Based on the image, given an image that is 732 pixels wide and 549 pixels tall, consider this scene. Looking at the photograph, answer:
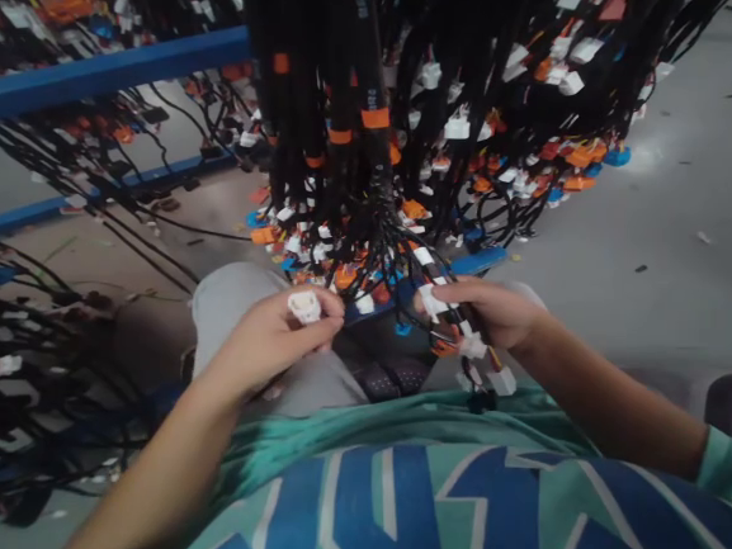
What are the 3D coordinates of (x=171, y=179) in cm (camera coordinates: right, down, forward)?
(-47.7, -30.7, 94.8)

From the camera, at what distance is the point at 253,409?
0.380 metres

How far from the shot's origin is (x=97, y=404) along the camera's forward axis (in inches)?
27.42

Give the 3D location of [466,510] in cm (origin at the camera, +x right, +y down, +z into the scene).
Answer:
(4.1, 12.7, 18.0)

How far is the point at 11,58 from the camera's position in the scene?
1.737ft

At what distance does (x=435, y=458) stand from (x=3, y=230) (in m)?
1.284

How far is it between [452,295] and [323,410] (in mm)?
210

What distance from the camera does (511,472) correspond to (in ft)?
0.642

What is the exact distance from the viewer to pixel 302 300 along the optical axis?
11.06 inches

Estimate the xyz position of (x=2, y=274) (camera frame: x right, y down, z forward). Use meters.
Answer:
(-0.514, -0.001, 0.561)

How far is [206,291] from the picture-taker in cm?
53.8

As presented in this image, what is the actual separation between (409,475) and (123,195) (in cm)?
101.2

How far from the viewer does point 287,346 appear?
11.31 inches

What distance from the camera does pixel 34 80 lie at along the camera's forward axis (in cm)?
45.4

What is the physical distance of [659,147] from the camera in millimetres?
1385
